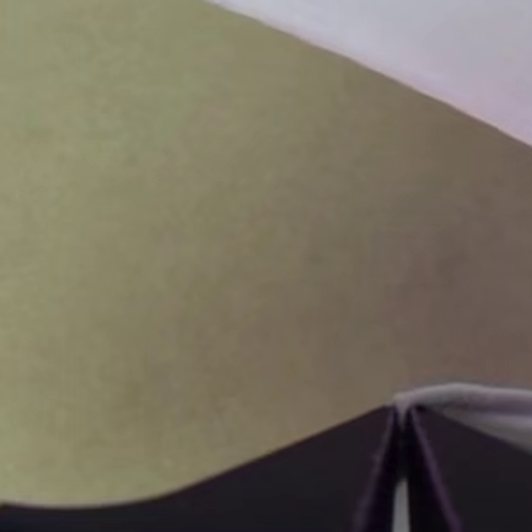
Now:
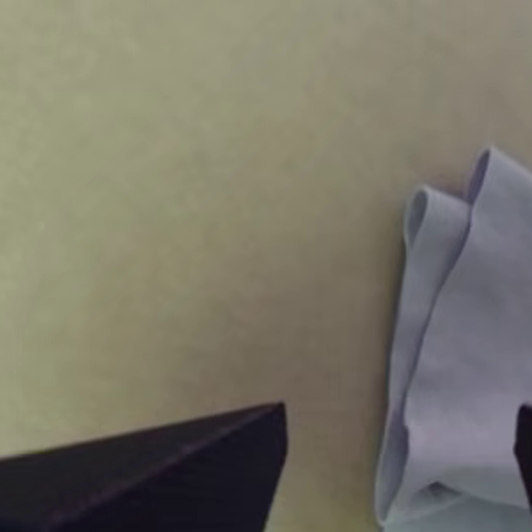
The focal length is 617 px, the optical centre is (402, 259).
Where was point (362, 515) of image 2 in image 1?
out of view
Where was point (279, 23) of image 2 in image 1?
out of view
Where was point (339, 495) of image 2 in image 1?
out of view
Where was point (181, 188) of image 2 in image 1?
out of view
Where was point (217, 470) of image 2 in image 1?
on the gripper
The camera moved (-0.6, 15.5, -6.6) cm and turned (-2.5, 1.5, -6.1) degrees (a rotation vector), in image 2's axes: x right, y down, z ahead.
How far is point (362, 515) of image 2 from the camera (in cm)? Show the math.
Same point in image 1: out of view, so can't triangulate
Depth ≈ 16.8 cm
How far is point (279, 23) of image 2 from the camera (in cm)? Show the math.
Same point in image 1: out of view, so can't triangulate
Depth ≈ 20.6 cm
